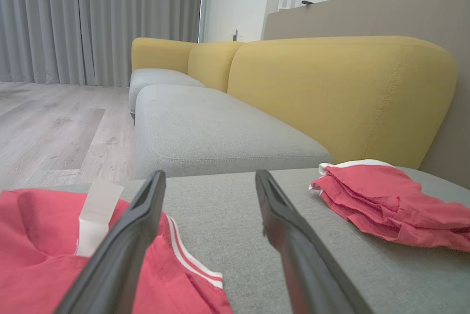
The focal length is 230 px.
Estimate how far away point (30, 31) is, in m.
2.670
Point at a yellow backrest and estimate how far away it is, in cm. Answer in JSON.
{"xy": [360, 90], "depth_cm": 64.8}
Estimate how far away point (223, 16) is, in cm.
237.6
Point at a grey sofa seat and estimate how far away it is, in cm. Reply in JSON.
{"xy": [203, 135], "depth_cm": 61.1}
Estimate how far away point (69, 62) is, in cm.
293.7
